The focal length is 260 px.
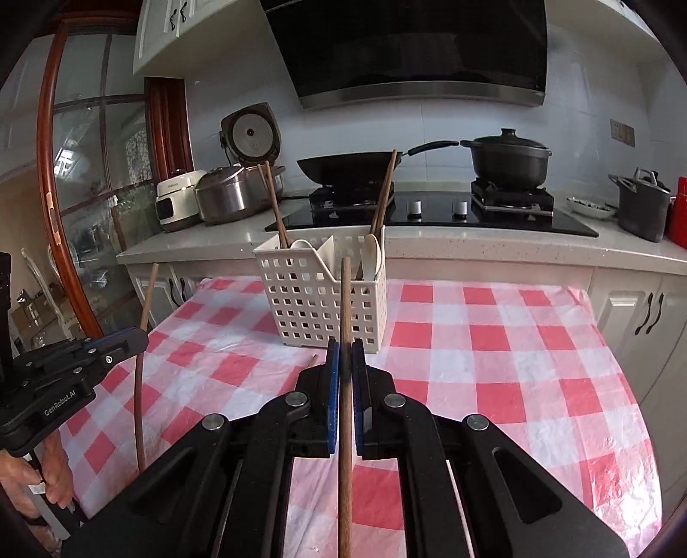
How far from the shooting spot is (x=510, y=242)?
397 millimetres

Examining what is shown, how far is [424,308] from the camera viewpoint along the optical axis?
0.418m

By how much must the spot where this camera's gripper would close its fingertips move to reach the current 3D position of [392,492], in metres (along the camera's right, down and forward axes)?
(0.039, 0.141, 0.043)

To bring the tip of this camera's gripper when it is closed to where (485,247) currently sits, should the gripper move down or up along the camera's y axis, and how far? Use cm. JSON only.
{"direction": "up", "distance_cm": 10.1}

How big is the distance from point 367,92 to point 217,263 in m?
0.755

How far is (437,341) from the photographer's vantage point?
1.128 ft

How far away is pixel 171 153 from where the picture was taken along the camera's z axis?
3.600ft

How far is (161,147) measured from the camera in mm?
1026

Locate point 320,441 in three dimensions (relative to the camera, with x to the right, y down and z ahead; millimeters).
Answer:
(-7, 45, 66)

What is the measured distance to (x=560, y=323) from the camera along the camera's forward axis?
316 millimetres

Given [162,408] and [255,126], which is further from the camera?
[255,126]

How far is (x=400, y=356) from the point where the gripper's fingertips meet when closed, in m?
0.218

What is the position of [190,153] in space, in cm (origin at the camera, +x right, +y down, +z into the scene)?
(-84.9, -71.7, 114.8)

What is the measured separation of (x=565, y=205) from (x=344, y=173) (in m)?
0.768

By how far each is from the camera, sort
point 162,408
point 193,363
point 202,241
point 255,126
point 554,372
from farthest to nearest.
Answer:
point 255,126
point 202,241
point 193,363
point 162,408
point 554,372

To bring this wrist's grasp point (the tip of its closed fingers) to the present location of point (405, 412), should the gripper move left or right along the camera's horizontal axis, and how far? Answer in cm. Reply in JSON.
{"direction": "right", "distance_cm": 1.8}

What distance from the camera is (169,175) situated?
1136mm

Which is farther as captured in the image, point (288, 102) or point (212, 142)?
point (212, 142)

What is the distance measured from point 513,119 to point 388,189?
2.842 ft

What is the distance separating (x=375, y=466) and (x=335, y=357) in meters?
0.166

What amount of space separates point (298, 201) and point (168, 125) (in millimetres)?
976

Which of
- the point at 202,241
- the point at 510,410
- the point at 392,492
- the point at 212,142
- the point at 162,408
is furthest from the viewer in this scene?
the point at 212,142

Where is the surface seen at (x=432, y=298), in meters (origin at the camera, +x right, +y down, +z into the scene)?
(0.152, 0.024, 0.444)

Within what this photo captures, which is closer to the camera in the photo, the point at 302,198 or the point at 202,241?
the point at 202,241

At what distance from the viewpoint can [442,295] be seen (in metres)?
0.446

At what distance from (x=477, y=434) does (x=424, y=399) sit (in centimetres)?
22.1

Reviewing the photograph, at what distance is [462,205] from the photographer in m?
0.501
